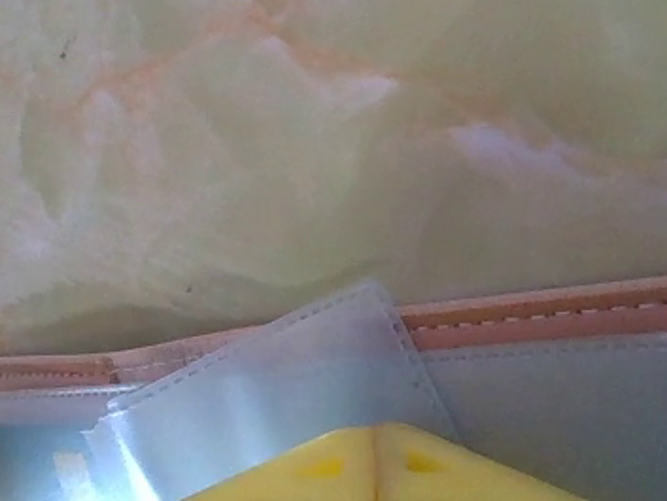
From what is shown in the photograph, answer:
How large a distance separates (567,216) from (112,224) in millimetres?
75

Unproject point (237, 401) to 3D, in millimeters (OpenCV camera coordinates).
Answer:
(-14, 22, 110)

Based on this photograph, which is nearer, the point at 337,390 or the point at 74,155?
the point at 337,390

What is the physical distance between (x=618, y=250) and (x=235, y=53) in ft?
0.184

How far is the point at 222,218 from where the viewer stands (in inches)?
4.28

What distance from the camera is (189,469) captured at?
4.66 inches

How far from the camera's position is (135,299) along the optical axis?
124mm

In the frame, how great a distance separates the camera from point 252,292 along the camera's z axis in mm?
109

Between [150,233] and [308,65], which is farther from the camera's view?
[150,233]

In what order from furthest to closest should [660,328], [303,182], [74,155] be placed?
[74,155]
[303,182]
[660,328]

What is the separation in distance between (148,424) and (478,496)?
0.065m

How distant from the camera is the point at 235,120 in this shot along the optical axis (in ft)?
0.337

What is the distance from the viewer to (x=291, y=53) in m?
0.095

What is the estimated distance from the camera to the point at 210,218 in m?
0.110

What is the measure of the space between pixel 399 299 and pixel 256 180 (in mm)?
26

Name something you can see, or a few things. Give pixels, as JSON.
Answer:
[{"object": "clear sleeve", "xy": [261, 371]}]

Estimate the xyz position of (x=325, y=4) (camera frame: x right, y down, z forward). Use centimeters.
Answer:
(-0.1, -3.1, 9.0)

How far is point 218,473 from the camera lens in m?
0.114
